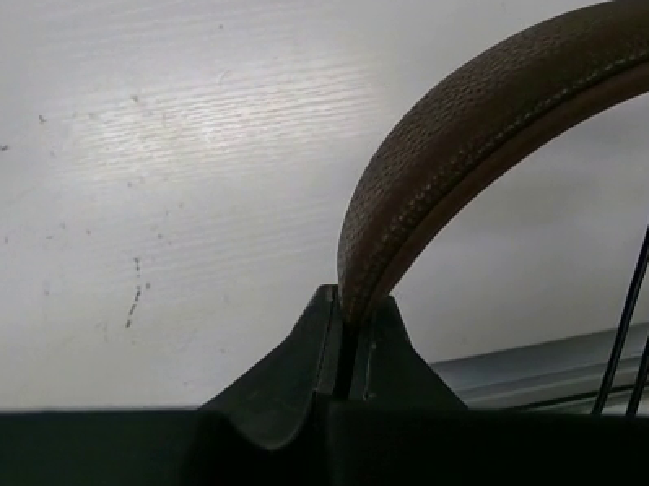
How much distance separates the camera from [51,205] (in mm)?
357

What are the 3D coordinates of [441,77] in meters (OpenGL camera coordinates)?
(0.062, 0.088, -0.333)

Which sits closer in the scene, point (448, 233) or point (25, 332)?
point (448, 233)

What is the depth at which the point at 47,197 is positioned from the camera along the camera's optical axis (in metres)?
0.356

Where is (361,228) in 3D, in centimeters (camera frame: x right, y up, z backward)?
(0.7, 0.3, -11.8)

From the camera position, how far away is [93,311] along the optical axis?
14.37 inches

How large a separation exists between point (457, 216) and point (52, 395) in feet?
0.814

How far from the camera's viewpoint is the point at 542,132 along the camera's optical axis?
0.105 m

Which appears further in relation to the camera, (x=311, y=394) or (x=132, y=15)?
(x=132, y=15)

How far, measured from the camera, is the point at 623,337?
1.135 feet

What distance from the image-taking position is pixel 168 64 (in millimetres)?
341

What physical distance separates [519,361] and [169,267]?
20.2cm

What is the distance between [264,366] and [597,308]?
297mm

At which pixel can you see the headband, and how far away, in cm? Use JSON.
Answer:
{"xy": [565, 64], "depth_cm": 10.4}

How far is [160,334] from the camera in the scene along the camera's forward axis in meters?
0.365

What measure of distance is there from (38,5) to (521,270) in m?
0.291

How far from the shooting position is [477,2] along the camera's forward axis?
12.82 inches

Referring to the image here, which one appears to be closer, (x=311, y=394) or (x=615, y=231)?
(x=311, y=394)
